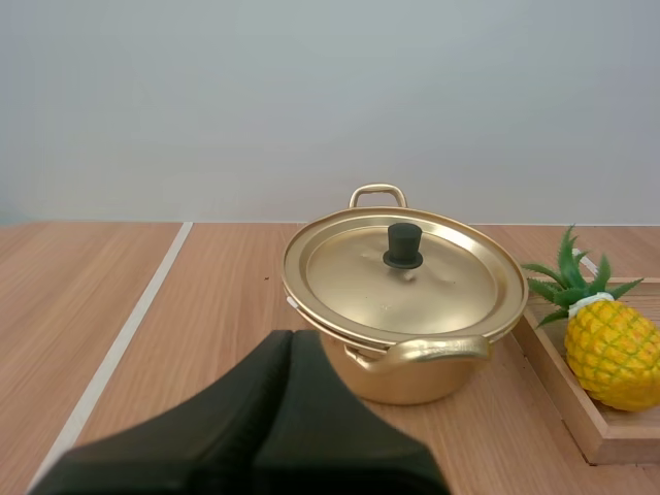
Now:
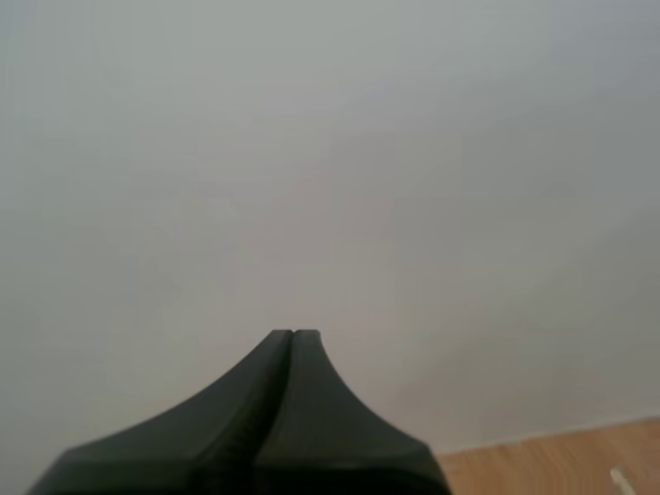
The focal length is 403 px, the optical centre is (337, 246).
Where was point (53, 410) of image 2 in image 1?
out of view
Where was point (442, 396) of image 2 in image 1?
[416, 164]
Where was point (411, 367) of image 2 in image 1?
[391, 107]
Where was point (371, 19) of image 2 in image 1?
out of view
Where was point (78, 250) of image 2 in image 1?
out of view
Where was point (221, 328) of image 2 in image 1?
out of view
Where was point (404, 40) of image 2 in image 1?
out of view
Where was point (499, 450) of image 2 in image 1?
hidden
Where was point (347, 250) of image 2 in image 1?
out of view
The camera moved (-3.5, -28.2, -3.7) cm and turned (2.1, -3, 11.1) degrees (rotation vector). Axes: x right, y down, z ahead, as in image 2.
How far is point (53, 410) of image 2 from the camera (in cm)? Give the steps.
In image 1: out of view, so can't triangulate
Depth by eye ≈ 43.9 cm
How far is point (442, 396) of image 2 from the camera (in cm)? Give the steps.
In image 1: (416, 164)
Lens distortion: small
With the camera's turn undone = (416, 164) rotated by (-2.1, 3, -11.1) degrees = (421, 163)
Parallax in y = 163 - 396 = -233 px
Pixels from centre = 163 - 246 = -83 px
Depth = (focal length × move down - pixels from centre × move ahead) / parallax = (403 × (-28.2) - (-83) × (-3.7)) / (-233) = (-11364.6 - 307.1) / (-233) = -11671.7 / (-233) = 50.1 cm
